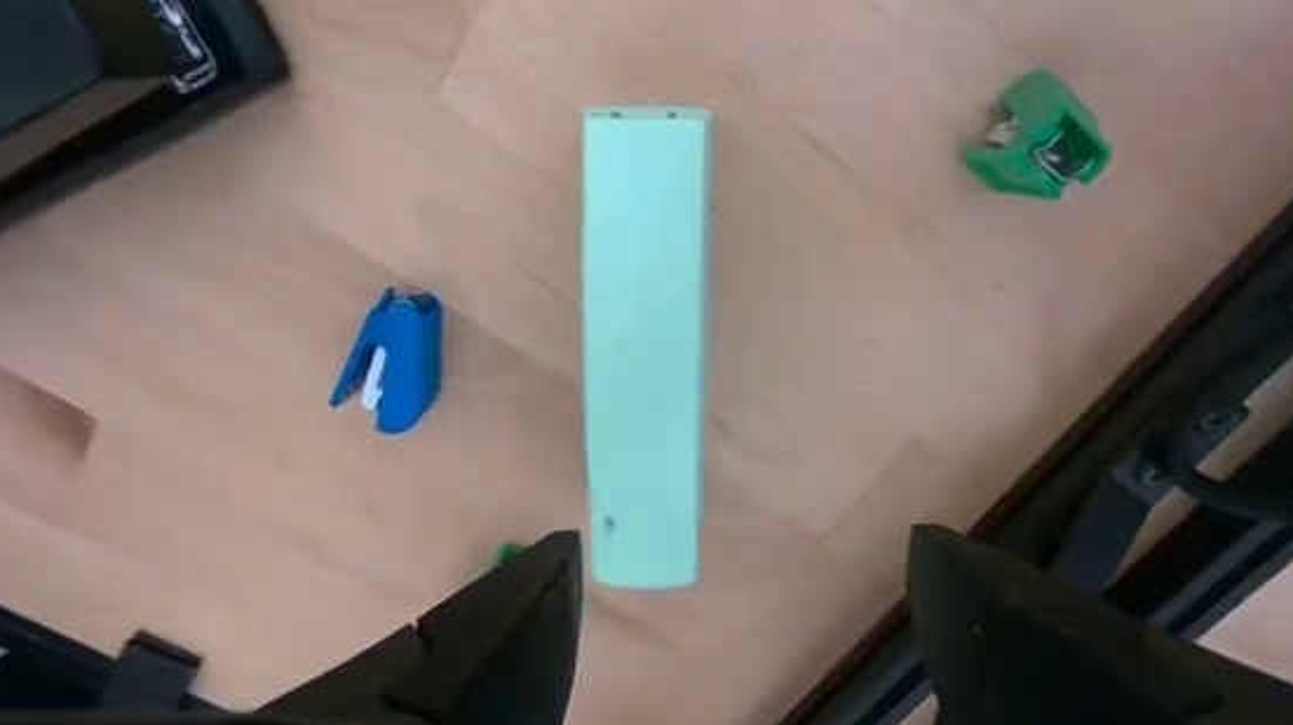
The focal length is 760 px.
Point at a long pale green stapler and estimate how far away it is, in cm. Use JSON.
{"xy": [648, 144], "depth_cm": 16.3}
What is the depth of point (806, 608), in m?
0.26
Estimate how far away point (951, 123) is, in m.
0.19
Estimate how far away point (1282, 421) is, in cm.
22.4
